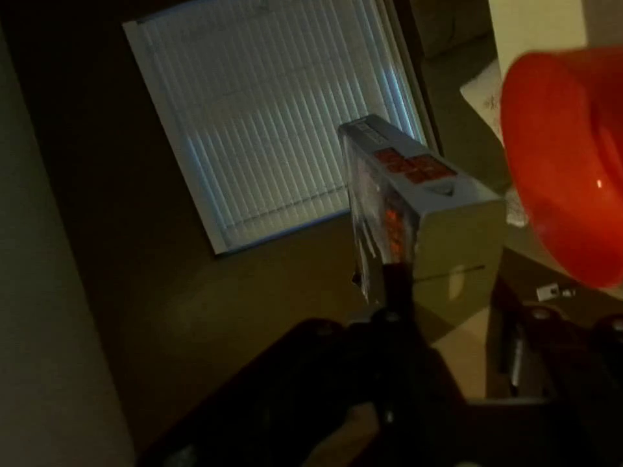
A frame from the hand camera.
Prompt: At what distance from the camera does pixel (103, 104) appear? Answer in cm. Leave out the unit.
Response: 240.7

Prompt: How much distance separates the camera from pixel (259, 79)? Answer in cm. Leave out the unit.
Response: 234.6

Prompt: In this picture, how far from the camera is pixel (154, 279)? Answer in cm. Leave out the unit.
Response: 255.2

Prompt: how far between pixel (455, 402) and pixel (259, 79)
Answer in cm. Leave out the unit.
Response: 240.7

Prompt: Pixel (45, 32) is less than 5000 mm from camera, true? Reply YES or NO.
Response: YES

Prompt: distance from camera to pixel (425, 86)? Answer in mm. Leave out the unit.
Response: 2159

